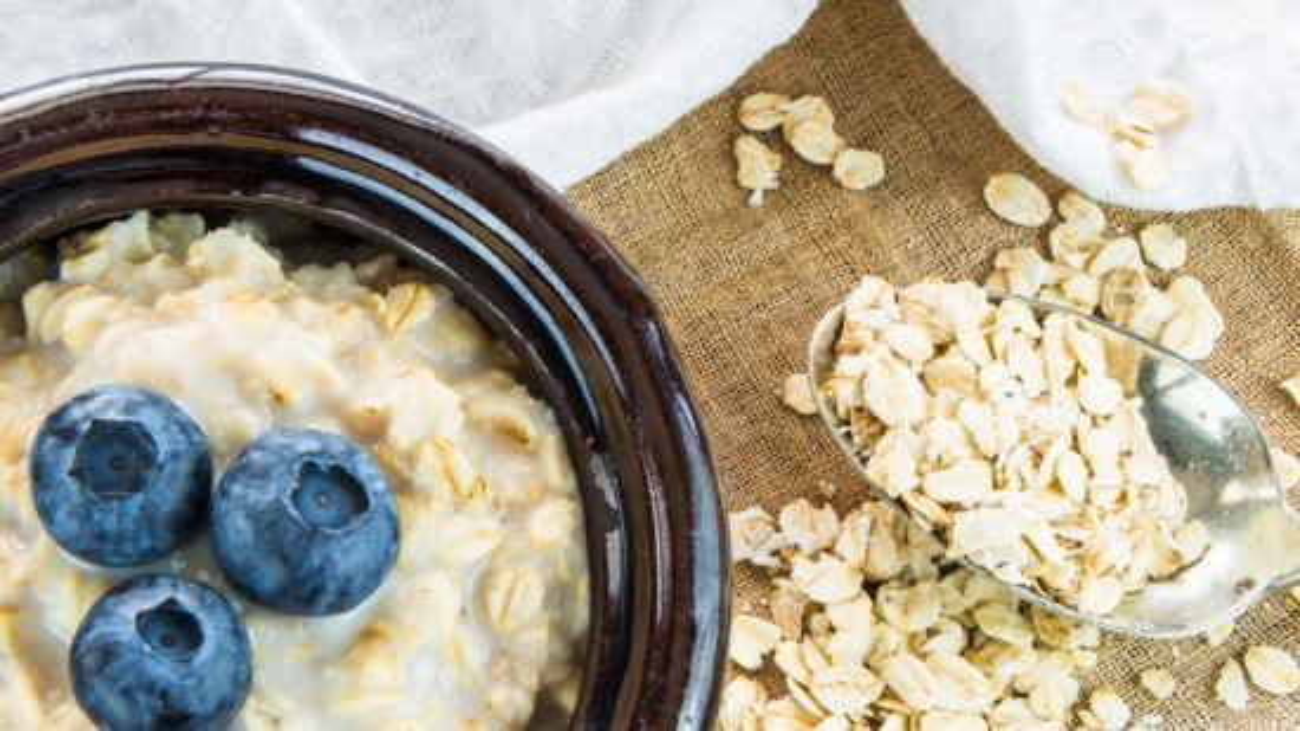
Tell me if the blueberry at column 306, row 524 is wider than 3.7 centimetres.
No

